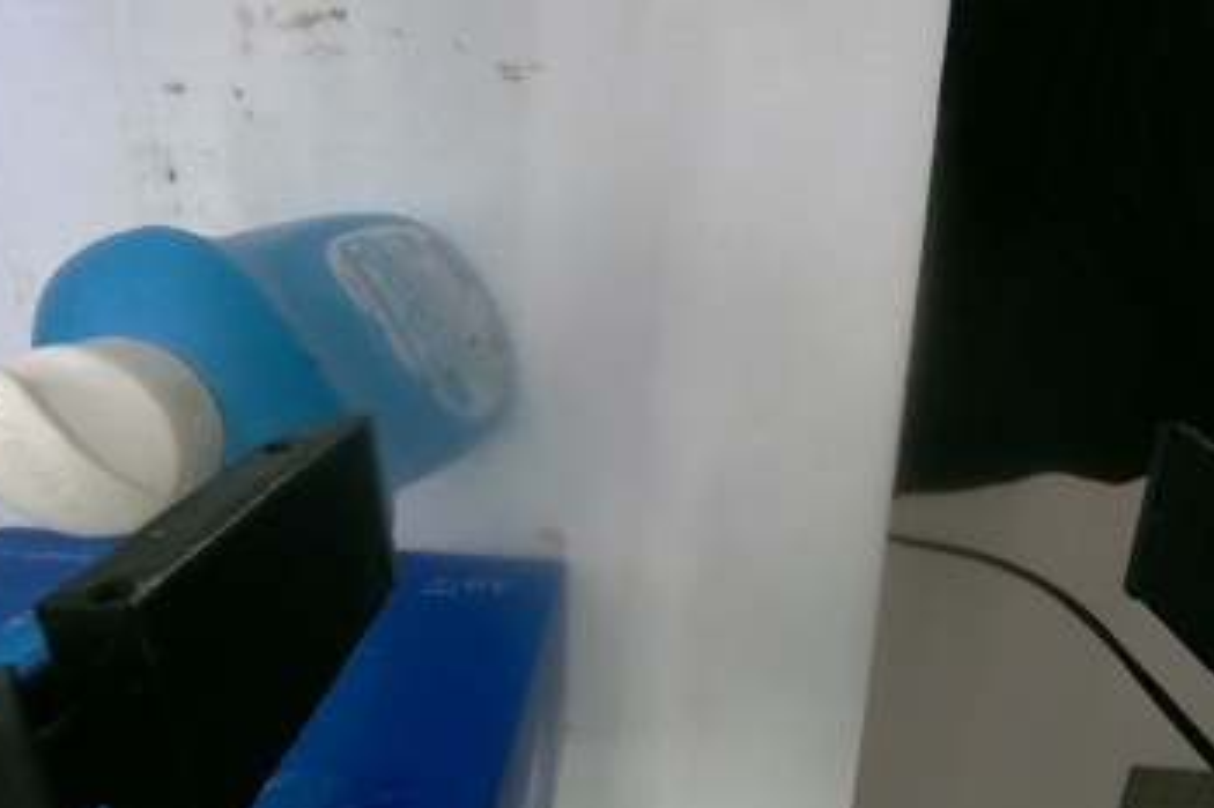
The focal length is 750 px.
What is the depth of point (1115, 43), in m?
0.344
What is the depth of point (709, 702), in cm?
34.5
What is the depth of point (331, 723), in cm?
21.7
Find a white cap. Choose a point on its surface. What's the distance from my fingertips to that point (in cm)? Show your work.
Where the fingertips would meet: pixel (752, 459), depth: about 11.2 cm
White cap: pixel (84, 424), depth: about 11.4 cm
Ahead = object depth - fingertip depth = 11.4 - 11.2 = 0.2 cm
Right of the fingertips: about -10.2 cm
Down from the fingertips: about -0.5 cm
Distance = sqrt(ahead^2 + right^2 + down^2) = sqrt(0.2^2 + (-10.2)^2 + (-0.5)^2) = 10.2 cm
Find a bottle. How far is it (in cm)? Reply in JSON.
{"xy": [230, 338], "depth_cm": 14.0}
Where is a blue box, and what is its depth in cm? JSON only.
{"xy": [424, 750], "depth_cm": 20.9}
